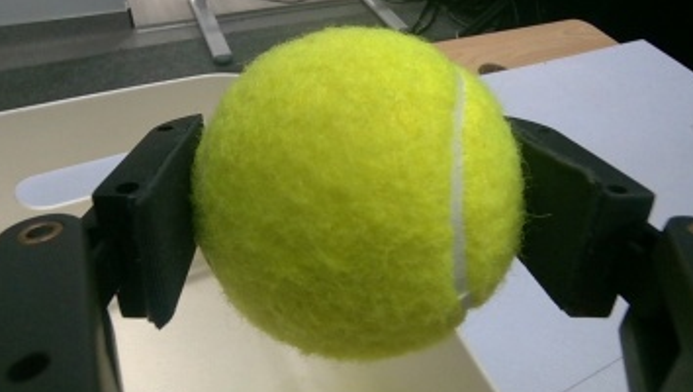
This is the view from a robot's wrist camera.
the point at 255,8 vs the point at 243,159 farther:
The point at 255,8
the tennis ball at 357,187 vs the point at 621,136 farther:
The point at 621,136
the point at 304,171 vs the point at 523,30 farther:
The point at 523,30
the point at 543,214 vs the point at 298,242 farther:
The point at 543,214
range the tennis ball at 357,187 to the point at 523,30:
26.3 inches
